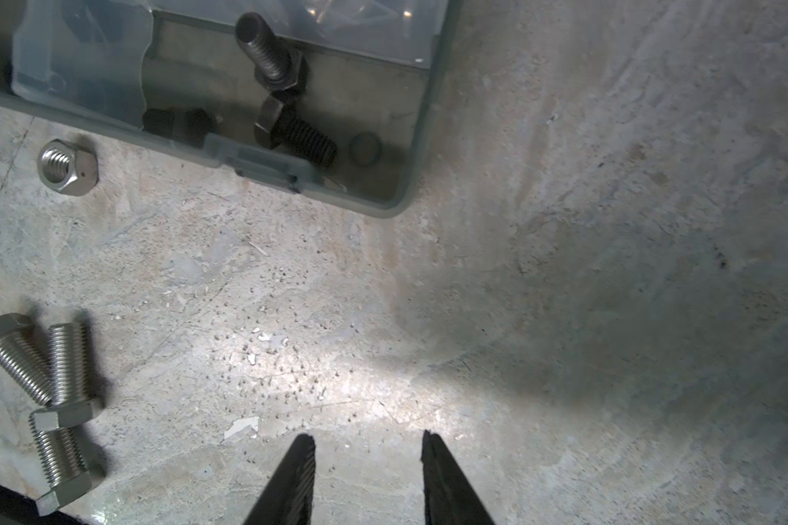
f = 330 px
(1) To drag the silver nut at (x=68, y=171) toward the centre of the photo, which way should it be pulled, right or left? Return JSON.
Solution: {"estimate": "right"}
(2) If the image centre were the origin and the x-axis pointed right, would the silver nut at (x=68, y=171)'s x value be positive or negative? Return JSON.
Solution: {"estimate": "negative"}
